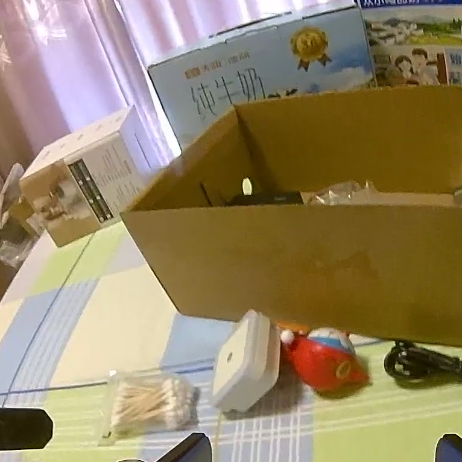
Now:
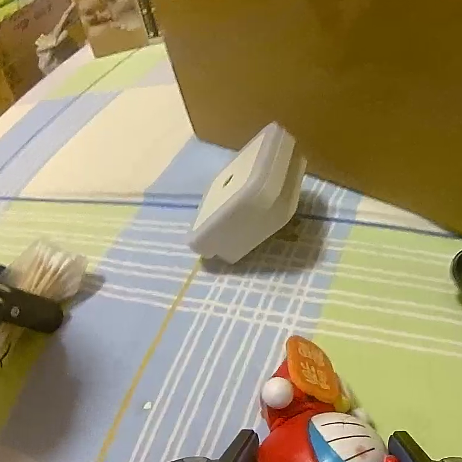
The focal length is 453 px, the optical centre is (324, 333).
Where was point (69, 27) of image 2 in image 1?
[8, 208]
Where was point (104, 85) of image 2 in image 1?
[79, 274]
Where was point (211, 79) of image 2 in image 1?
[185, 275]
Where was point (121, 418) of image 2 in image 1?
out of view
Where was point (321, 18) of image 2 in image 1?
[257, 230]
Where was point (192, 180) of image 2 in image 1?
[192, 349]
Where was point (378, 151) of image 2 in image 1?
[317, 302]
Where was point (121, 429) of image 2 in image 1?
out of view
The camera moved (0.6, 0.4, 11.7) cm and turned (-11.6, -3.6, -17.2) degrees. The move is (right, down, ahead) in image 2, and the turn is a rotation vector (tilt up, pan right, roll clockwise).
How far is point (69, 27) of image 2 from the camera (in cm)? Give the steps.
In image 1: (8, 208)
Lens distortion: too large to triangulate
Depth ~ 82.6 cm
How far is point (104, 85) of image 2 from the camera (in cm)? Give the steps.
In image 1: (79, 274)
Lens distortion: too large to triangulate
Depth ~ 41.2 cm
